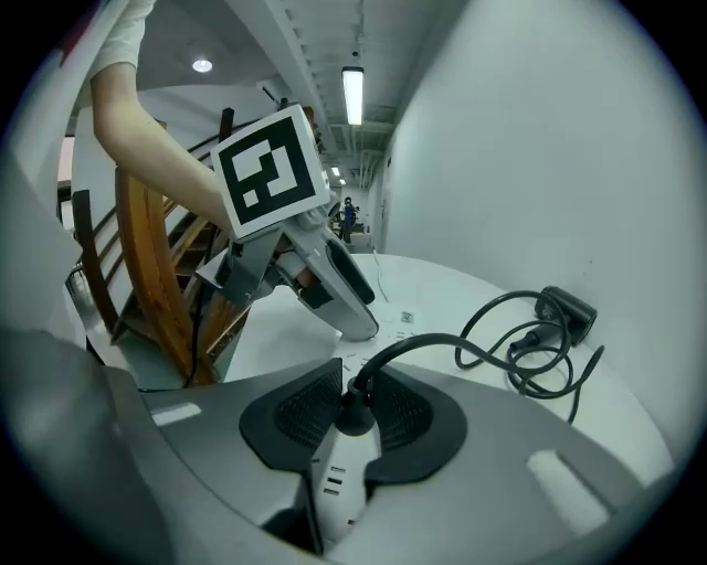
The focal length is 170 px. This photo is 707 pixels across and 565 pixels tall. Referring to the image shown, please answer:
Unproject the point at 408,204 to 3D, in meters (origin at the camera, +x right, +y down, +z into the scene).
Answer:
(0.471, -0.688, 1.424)

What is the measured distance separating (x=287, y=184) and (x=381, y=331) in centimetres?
15.2

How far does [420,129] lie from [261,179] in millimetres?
1599

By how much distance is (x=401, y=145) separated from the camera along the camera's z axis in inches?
64.40

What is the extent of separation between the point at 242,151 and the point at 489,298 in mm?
452

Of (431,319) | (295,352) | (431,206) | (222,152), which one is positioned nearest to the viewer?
(222,152)

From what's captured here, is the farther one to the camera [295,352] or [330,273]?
[295,352]

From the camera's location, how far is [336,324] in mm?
138

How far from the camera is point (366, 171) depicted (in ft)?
12.703

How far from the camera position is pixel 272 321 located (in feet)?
0.693

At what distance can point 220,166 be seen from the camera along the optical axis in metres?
0.074

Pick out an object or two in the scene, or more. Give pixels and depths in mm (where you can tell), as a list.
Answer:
- round black plug (354, 418): 89 mm
- black cord (497, 332)
- small black hair dryer (569, 312)

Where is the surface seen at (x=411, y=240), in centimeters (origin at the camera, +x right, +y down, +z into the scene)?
(44.4, -32.0, 130.1)

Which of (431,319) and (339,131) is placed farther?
(339,131)

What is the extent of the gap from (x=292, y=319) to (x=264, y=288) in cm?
9.2

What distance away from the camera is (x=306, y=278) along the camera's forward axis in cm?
12.5

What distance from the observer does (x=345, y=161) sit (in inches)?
143.79

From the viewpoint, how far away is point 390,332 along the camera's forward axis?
0.167 metres
